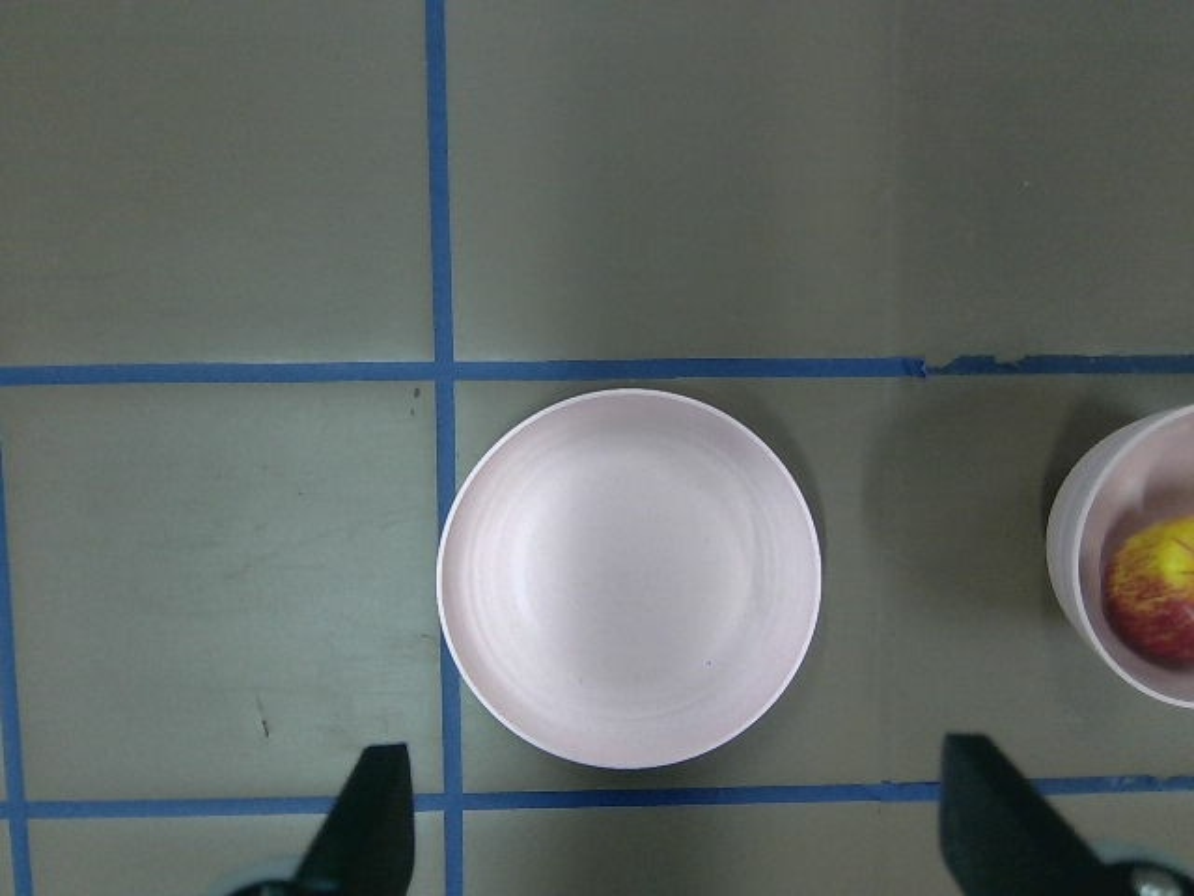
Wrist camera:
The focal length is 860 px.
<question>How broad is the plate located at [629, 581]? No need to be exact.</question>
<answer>8 in</answer>
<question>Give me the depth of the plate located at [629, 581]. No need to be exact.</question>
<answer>19 in</answer>
